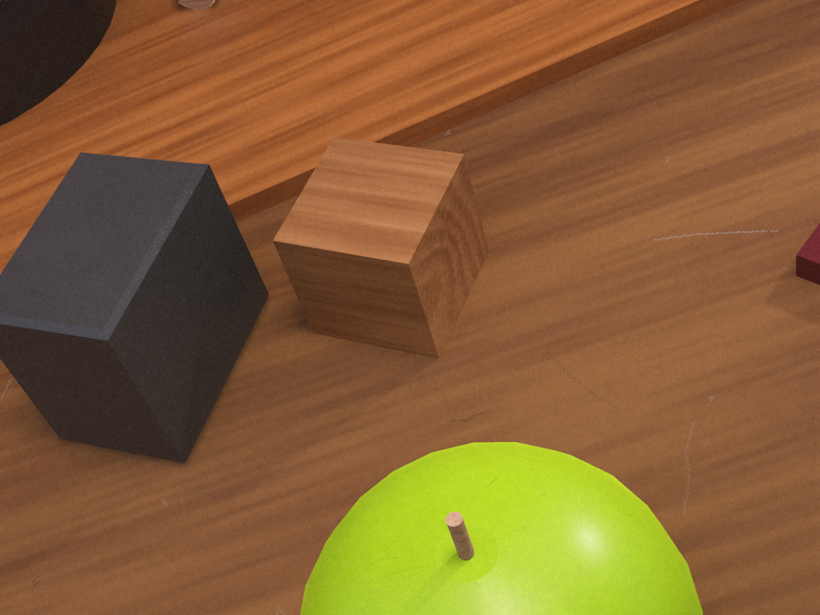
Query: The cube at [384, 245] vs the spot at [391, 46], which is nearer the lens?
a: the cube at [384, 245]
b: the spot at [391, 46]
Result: a
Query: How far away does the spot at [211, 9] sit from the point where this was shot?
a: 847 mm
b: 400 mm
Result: b
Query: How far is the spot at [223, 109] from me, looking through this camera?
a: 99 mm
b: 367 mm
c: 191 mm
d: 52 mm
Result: b
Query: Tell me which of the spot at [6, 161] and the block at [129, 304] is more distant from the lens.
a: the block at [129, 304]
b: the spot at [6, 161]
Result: b
